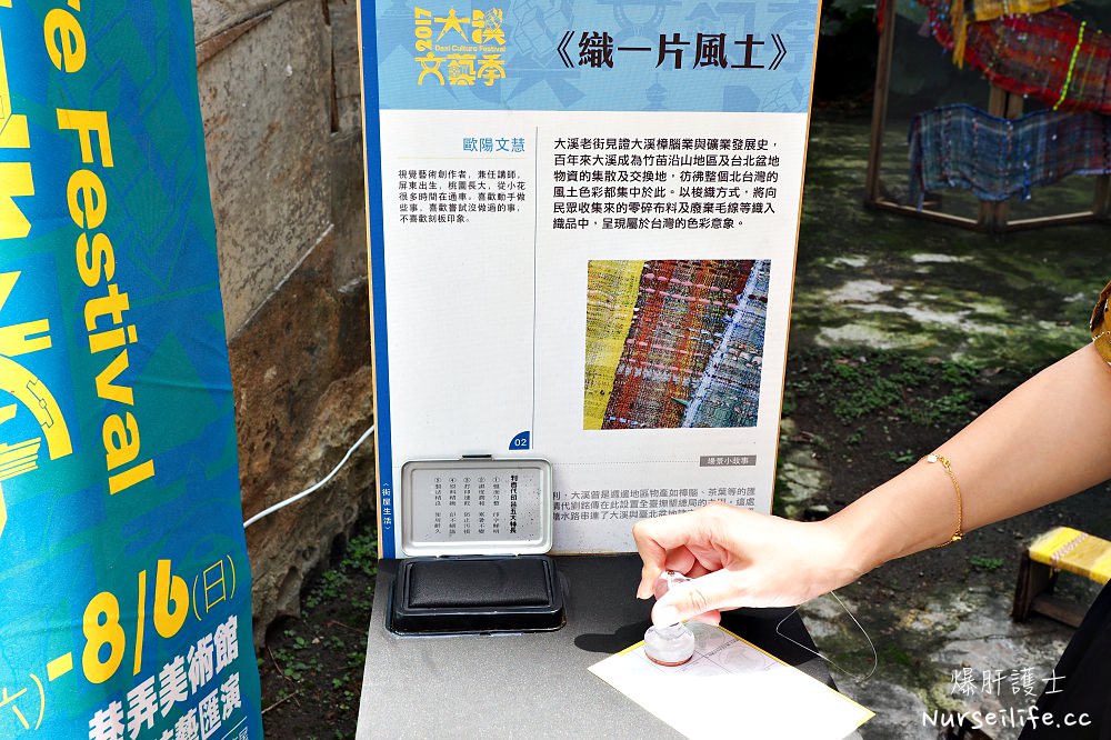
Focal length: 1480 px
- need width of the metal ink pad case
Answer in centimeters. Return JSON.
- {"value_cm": 10.2}
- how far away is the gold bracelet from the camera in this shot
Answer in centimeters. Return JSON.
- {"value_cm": 72.0}
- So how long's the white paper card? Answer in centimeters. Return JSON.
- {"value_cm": 14.7}
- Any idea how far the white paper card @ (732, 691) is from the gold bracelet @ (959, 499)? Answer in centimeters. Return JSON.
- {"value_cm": 15.4}
